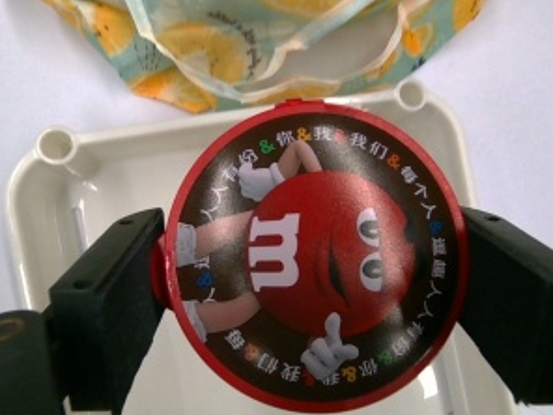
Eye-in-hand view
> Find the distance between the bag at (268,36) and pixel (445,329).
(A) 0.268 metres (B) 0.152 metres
(B)
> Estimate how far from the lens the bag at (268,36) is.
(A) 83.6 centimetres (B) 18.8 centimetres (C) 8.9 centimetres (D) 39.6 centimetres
(B)
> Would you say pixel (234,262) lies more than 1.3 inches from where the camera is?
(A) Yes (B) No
(A)
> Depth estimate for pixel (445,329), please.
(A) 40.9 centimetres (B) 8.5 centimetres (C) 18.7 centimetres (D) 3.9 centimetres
(B)
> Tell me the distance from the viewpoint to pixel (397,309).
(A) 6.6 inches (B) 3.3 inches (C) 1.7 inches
(B)
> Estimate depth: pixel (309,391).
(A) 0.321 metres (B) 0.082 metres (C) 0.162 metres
(B)
